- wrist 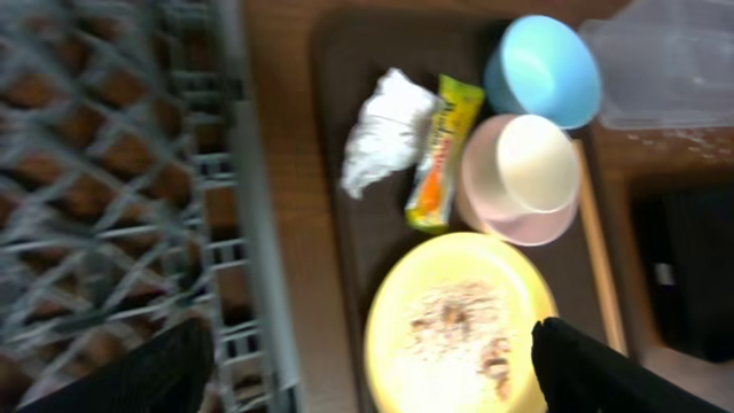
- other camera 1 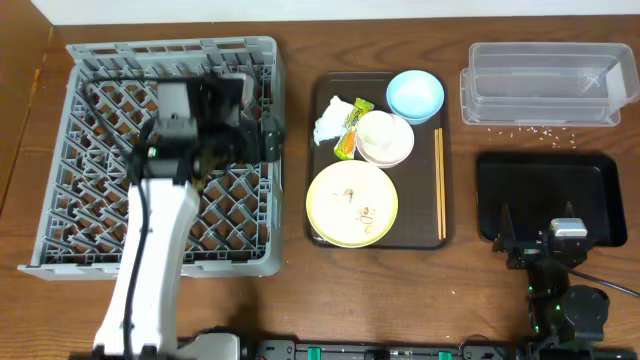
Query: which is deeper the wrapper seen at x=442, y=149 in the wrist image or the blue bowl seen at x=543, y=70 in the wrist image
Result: blue bowl
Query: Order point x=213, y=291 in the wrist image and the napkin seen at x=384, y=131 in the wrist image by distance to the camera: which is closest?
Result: point x=213, y=291 in the wrist image
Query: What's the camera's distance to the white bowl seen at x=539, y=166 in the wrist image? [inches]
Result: 11.8
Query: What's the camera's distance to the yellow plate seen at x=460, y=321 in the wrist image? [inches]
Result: 13.0
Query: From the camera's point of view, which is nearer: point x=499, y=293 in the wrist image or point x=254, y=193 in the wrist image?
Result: point x=254, y=193 in the wrist image
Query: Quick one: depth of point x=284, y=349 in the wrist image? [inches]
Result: 8.5
